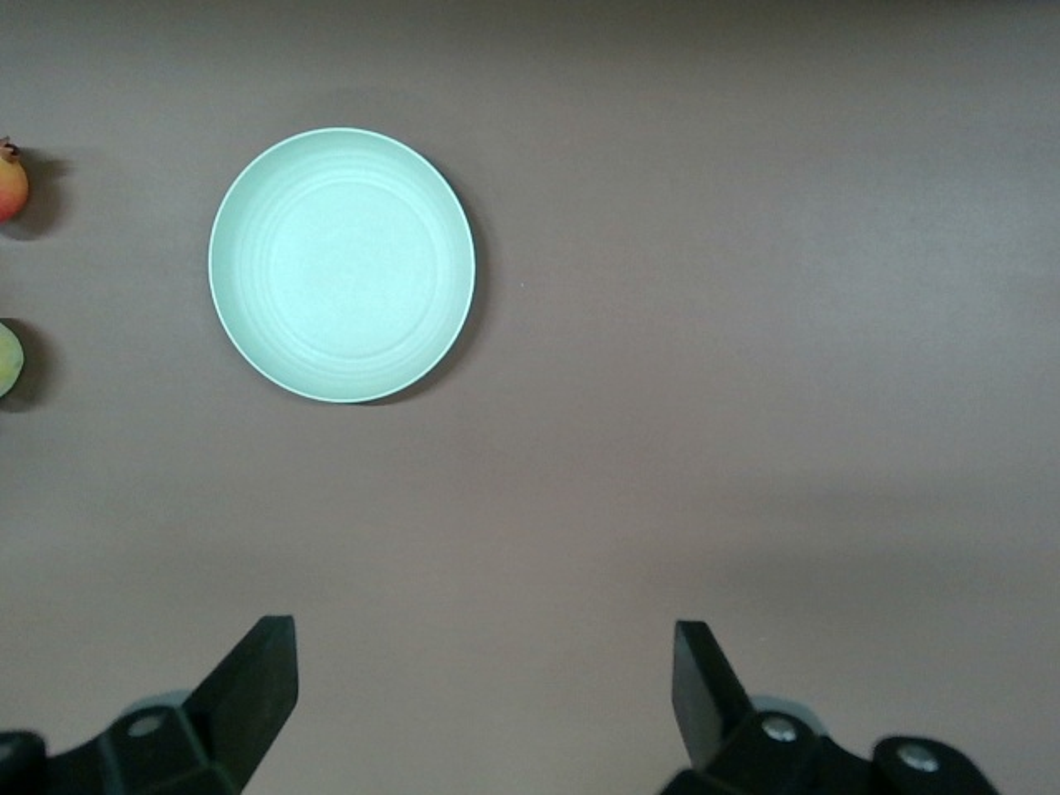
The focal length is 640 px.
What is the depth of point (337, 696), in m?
0.60
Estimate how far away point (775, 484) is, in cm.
56.1
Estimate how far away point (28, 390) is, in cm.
58.2
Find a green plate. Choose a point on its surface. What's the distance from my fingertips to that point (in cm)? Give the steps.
Where the fingertips would meet: pixel (492, 633), depth ≈ 16.4 cm
Green plate: pixel (343, 249), depth ≈ 55.5 cm
Ahead = object depth - fingertip depth = 55.5 - 16.4 = 39.1 cm
Right of the fingertips ≈ -15.5 cm
Down from the fingertips ≈ -19.1 cm
Straight-line distance = sqrt(ahead^2 + right^2 + down^2) = sqrt(39.1^2 + (-15.5)^2 + (-19.1)^2) = 46.2 cm
